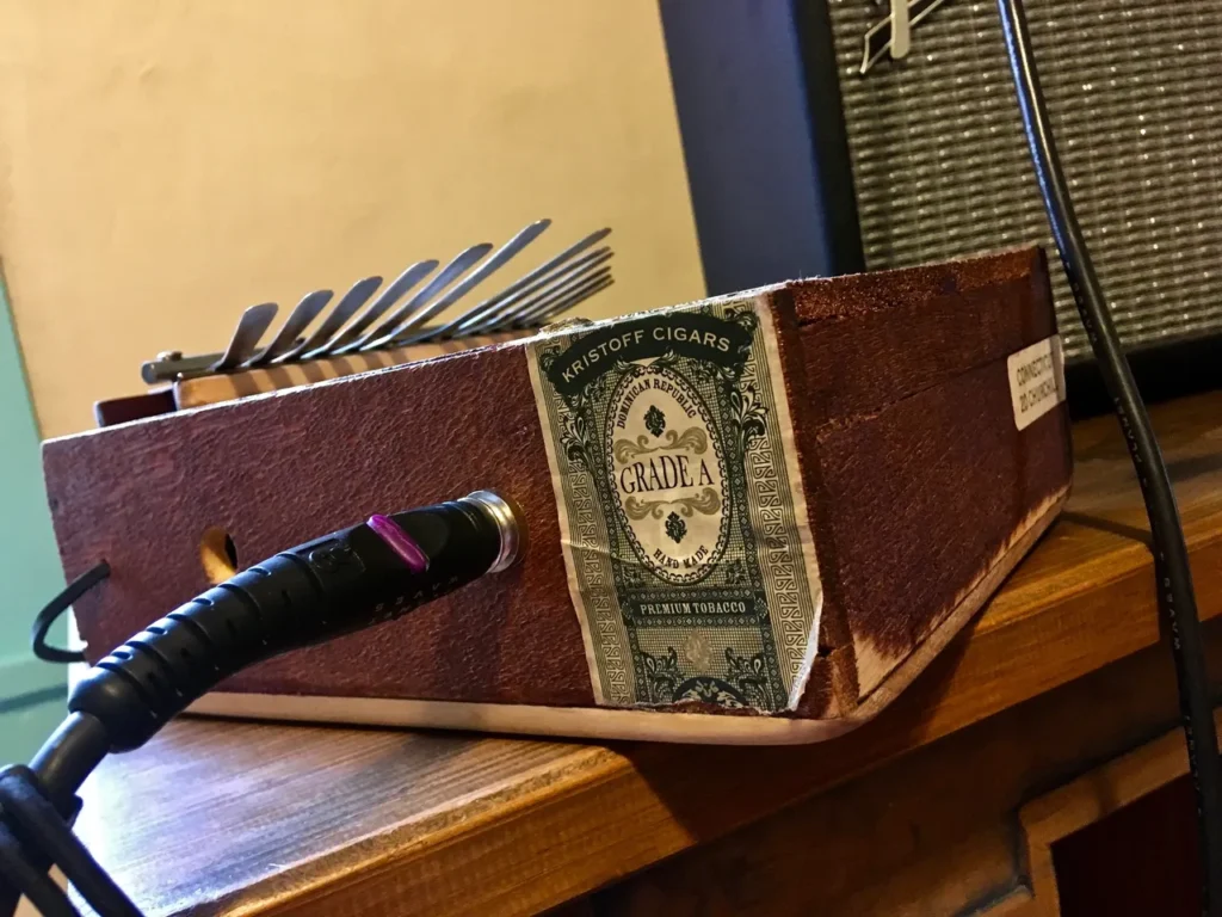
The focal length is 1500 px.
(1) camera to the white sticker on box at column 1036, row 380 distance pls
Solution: 31cm
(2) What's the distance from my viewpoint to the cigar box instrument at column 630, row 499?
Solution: 24cm
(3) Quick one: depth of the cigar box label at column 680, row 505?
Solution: 23cm
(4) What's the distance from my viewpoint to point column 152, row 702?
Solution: 22cm
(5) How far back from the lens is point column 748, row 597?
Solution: 23cm
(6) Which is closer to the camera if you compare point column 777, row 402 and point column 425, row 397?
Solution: Point column 777, row 402
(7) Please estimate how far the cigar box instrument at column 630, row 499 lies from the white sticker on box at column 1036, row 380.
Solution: 12cm
